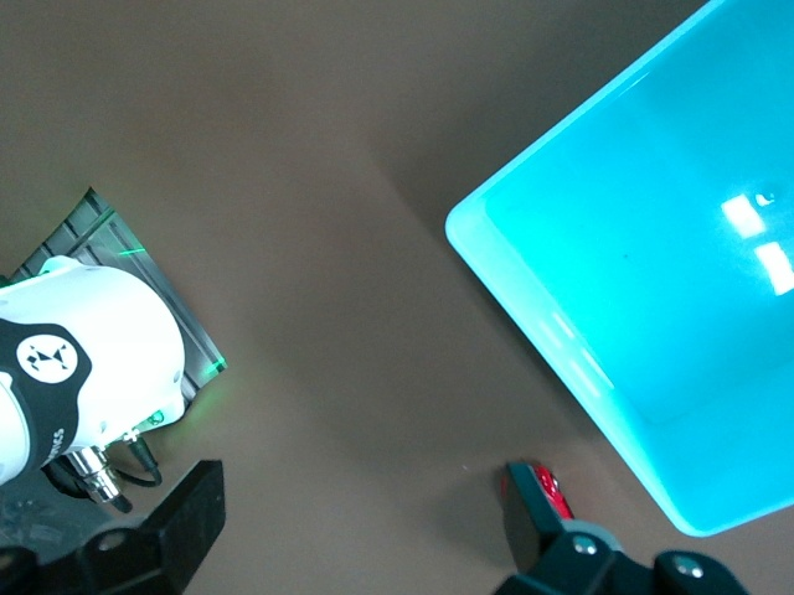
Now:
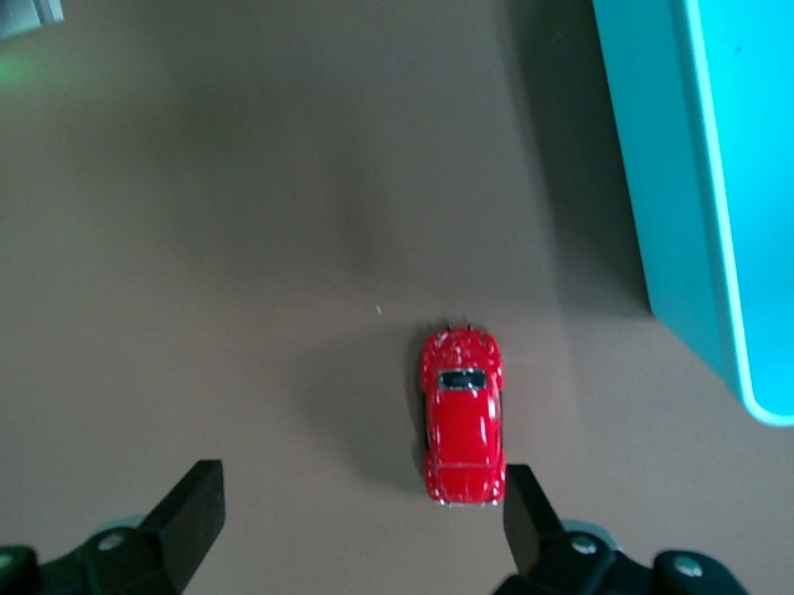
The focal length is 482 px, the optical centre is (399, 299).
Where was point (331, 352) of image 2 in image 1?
[447, 498]
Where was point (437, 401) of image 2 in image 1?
hidden
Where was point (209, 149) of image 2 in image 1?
[329, 406]
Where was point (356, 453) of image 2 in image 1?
[487, 554]
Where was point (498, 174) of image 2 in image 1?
[505, 370]
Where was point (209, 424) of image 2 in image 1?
[389, 557]
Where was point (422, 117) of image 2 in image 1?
[445, 353]
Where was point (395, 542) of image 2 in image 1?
out of view
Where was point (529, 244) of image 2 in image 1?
[544, 405]
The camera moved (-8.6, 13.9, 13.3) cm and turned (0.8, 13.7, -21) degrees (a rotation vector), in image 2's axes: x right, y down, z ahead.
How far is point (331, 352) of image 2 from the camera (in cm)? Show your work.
In image 1: (447, 498)
Lens distortion: small
Corrected for the turn = (447, 498) rotated by (-0.8, -13.7, 21) degrees = (255, 493)
Shift in y = 493 - 352 = 141 px
Pixels from centre = 493 - 299 = 194 px
Depth = (focal length * move down - pixels from centre * move ahead) / shift = (482 * 13.9 - 194 * 13.3) / 141 = (6699.8 - 2580.2) / 141 = 4119.6 / 141 = 29.2 cm
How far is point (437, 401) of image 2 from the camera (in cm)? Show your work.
In image 1: hidden, so can't triangulate
Depth ≈ 25.5 cm
